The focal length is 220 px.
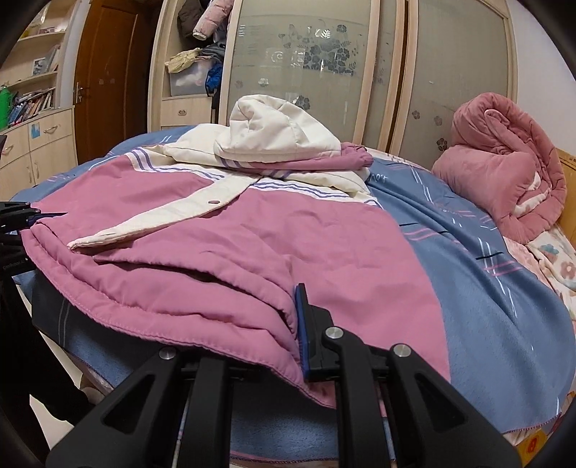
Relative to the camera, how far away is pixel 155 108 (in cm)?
117.8

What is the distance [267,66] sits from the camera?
0.952 meters

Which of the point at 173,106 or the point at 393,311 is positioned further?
the point at 173,106

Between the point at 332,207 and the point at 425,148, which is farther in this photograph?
the point at 425,148

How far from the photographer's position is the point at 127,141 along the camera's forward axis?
2.217 feet

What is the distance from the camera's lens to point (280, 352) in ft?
0.242

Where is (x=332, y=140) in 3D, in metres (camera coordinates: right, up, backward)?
(0.100, 0.198, -0.432)

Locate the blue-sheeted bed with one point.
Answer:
[486, 288]

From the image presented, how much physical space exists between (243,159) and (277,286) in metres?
0.321

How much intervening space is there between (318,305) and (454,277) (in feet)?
0.681

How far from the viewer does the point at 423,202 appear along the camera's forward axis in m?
0.422

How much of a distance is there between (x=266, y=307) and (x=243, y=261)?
1.47 inches

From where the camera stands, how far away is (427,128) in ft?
3.086

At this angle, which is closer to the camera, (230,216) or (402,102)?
(230,216)

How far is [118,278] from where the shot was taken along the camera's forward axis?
9.3 cm

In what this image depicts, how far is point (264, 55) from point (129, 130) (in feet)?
5.909

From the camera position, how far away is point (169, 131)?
2.511ft

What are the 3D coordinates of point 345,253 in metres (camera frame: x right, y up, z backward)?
(0.054, -0.016, -0.194)
